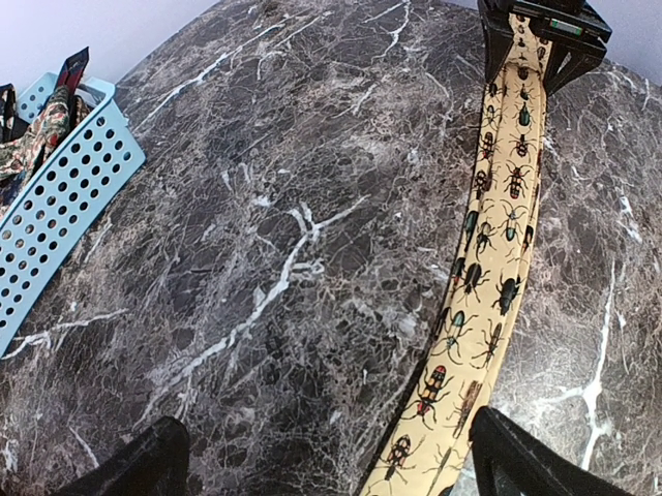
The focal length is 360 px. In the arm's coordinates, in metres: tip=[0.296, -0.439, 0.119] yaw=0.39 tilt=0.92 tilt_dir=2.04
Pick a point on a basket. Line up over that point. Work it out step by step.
Basket: pixel (72, 188)
Going straight down, the gripper lands at: (350, 432)
Error right in the image ~ -0.216 m
Error up in the image ~ 0.166 m
Image right, in the arm's axes = (cos(yaw), sin(yaw)) = (cos(0.39), sin(0.39)) = (0.925, 0.380)
Image up, in the arm's axes = (-sin(yaw), cos(yaw)) = (-0.380, 0.925)
Move = error right * image right + error up * image up = -0.216 * (0.925, 0.380) + 0.166 * (-0.380, 0.925) = (-0.263, 0.071) m
New position = tip + move = (0.296, -0.439) + (-0.263, 0.071) = (0.033, -0.368) m
Length of the move = sqrt((-0.263)**2 + 0.071**2) = 0.272 m
Lined up already (within 0.02 m)? 0.272 >= 0.02, so no
